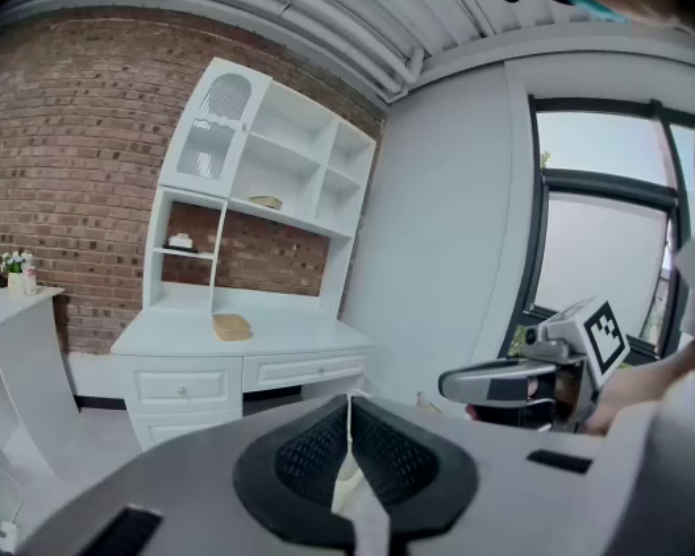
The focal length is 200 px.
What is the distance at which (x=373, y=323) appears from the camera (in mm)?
1407

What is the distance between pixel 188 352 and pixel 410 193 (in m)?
1.513

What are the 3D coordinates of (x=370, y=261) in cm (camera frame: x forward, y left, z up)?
(154.0, -17.9, 13.0)

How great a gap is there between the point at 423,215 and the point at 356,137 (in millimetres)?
661

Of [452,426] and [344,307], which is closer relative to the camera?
[452,426]

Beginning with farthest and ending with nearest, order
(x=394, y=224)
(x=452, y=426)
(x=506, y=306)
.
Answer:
(x=394, y=224), (x=506, y=306), (x=452, y=426)

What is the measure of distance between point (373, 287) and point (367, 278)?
3.77 inches

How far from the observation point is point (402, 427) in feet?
0.205

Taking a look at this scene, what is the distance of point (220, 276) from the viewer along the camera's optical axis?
3.499ft

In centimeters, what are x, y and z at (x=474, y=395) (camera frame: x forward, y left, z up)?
(14.0, -11.3, -10.2)

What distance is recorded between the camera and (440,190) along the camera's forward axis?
3.805 feet

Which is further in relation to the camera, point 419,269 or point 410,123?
point 410,123

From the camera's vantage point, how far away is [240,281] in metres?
1.144

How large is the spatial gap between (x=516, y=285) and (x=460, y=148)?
93.1 cm

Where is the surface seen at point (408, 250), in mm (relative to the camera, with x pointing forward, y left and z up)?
(1283, -404, 182)

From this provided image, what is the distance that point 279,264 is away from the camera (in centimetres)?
129.2

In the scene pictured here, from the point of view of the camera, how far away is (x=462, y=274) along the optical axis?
3.228 ft

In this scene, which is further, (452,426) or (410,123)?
(410,123)

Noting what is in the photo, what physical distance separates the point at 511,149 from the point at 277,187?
4.501 feet

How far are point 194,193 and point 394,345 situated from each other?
1.354m

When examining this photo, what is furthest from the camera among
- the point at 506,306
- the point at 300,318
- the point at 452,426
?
the point at 300,318

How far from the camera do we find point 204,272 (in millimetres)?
1007

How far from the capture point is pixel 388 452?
6.3 cm
